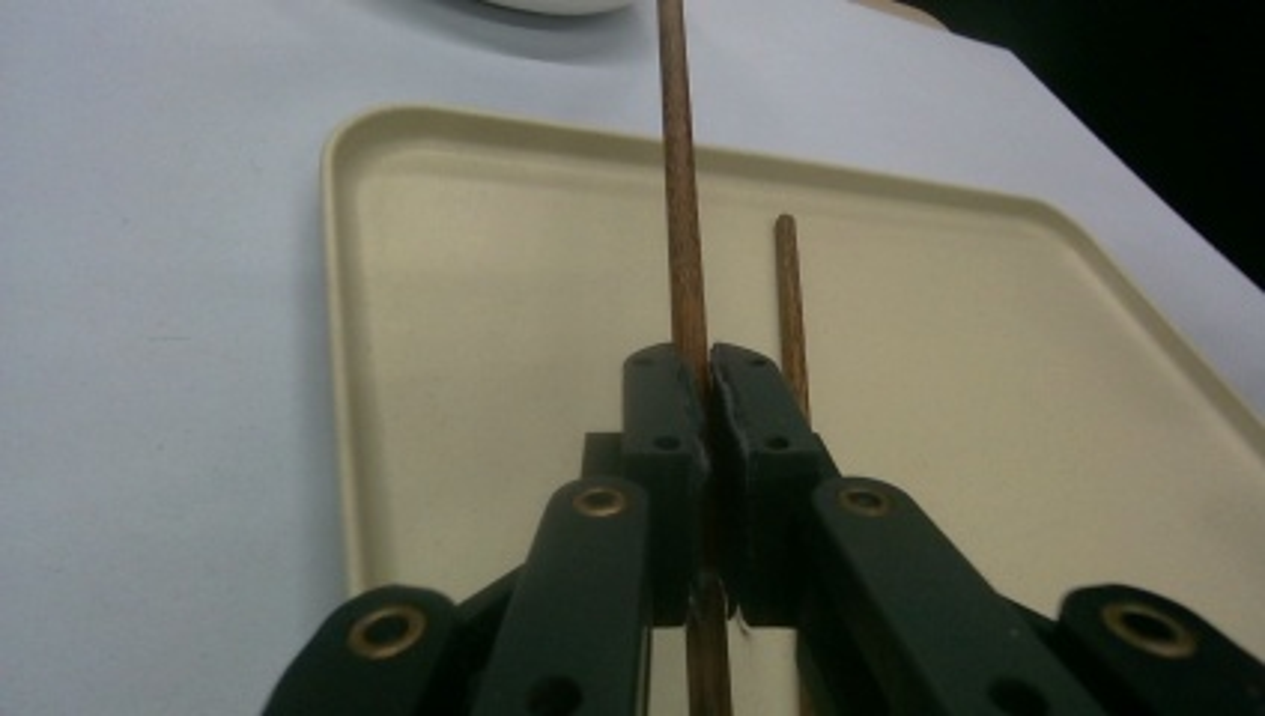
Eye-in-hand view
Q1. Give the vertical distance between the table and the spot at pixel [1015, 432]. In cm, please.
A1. 0.0 centimeters.

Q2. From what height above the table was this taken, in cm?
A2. 13.9 centimeters.

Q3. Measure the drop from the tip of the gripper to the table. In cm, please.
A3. 5.6 centimeters.

